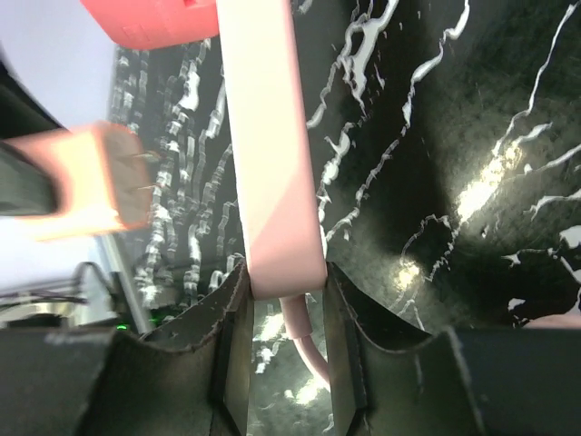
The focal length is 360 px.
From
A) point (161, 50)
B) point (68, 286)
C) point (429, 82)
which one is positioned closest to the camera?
point (429, 82)

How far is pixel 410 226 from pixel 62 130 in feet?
0.54

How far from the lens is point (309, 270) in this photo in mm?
122

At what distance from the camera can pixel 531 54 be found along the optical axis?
11.6 centimetres

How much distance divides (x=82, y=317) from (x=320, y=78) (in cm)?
84.4

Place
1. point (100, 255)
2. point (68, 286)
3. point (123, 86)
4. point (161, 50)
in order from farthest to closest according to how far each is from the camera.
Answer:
point (68, 286) > point (100, 255) > point (123, 86) > point (161, 50)

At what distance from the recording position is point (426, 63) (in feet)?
0.47

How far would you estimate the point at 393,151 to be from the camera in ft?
0.53

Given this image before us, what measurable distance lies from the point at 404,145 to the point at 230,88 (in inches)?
3.08

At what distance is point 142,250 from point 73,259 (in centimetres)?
43.2

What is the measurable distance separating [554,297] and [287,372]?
16.7cm

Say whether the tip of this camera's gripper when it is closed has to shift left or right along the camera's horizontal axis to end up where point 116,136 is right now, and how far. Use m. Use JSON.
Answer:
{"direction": "left", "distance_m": 0.068}

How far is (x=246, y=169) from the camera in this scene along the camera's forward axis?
0.403 feet

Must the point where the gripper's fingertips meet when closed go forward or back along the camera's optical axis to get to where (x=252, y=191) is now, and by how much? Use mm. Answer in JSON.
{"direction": "back", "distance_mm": 26}

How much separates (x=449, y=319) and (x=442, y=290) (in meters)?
0.01

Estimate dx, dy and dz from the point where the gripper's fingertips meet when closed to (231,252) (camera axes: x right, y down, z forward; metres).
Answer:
(-0.047, 0.004, 0.129)

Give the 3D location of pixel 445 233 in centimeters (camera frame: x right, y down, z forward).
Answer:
(6.2, 0.5, 14.4)

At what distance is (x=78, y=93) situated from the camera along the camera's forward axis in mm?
542

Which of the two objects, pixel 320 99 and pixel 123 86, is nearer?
pixel 320 99

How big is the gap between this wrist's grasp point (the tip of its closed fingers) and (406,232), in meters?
0.05

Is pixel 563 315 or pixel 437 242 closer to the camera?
pixel 563 315

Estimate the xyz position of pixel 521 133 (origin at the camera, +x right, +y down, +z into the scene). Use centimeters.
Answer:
(7.8, -3.0, 12.0)

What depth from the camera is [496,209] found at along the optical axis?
0.13m

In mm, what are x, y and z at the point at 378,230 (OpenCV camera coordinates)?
(40, 4, 170)

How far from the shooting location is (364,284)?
0.11m

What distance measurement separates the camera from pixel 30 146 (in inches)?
5.23

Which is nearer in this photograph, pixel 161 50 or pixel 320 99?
pixel 320 99
